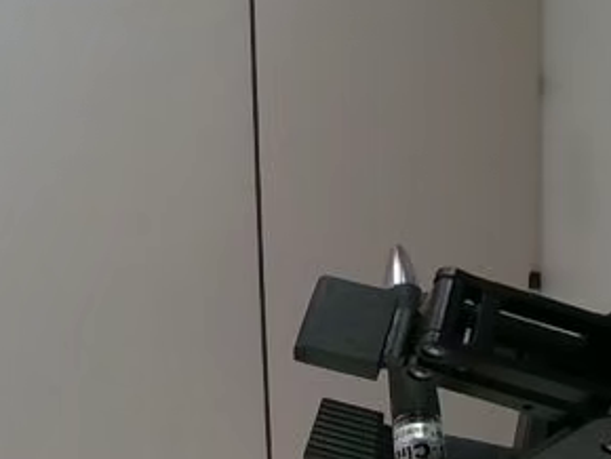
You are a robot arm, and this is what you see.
How far into the scene is the black pen at (418, 445), counting from the camera (centimeters)? Answer: 16.7
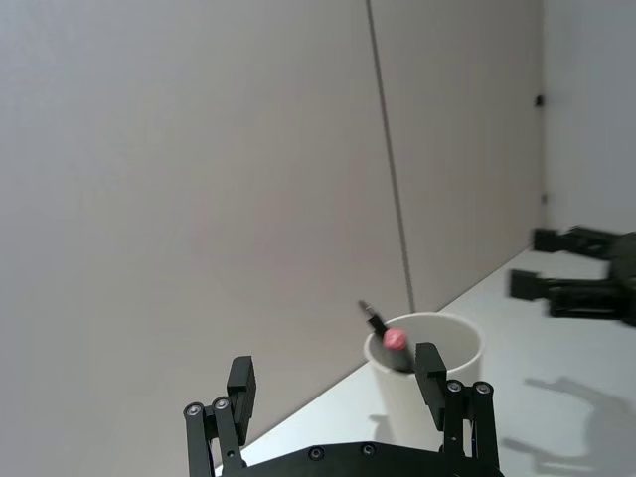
How far into the scene is the cup at (393, 398), counting from the camera (centimeters)? Answer: 27.2
